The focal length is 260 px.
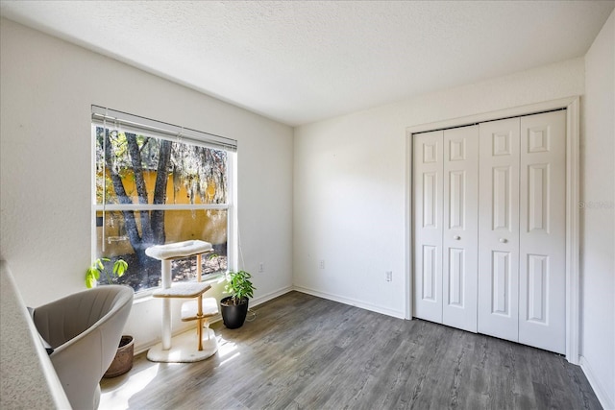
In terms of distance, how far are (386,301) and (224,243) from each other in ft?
6.75

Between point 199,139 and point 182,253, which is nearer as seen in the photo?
point 182,253

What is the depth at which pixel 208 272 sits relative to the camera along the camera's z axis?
2.94 metres

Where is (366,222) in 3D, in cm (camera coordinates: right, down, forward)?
(74, 22, 327)

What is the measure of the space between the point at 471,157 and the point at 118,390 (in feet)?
11.6

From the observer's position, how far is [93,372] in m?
1.06

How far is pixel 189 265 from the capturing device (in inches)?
108

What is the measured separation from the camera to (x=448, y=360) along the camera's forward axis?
2.17 meters

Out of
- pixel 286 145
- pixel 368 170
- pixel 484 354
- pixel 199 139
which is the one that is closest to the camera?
pixel 484 354

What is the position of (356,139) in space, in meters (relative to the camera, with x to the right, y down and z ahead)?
(0.64, -0.84, 3.35)

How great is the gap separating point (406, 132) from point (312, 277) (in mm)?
2299

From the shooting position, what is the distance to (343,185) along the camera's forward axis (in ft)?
11.4

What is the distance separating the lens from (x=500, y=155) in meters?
2.45

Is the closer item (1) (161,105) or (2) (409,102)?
(1) (161,105)

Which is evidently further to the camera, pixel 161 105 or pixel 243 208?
pixel 243 208

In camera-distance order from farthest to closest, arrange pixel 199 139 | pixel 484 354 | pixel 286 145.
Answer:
pixel 286 145, pixel 199 139, pixel 484 354

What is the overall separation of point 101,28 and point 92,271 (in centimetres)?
173

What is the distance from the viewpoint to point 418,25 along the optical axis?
1.73 m

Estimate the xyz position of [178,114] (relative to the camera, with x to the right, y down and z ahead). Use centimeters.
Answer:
(-128, -89, 258)

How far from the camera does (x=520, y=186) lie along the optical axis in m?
2.36

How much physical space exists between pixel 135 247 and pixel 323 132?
103 inches

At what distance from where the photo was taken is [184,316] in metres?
2.30

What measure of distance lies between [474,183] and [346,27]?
190 centimetres
